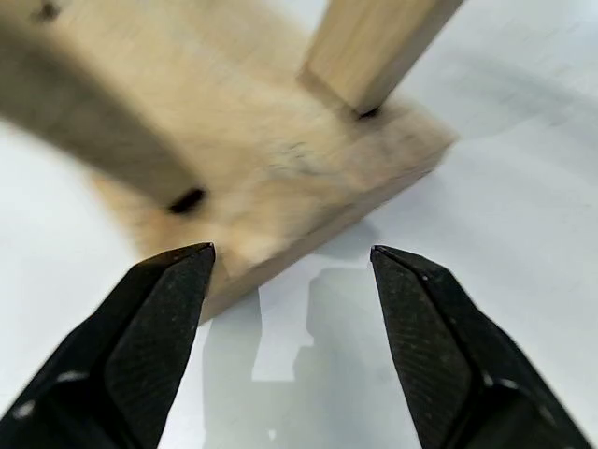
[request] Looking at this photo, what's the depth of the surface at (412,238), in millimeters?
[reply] 137mm
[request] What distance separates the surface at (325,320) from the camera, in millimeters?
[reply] 123mm
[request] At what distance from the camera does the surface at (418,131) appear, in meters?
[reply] 0.133m
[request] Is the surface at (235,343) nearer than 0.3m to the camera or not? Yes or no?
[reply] yes
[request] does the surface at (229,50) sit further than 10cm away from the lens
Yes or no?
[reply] yes
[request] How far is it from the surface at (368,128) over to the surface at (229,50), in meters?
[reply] 0.082m
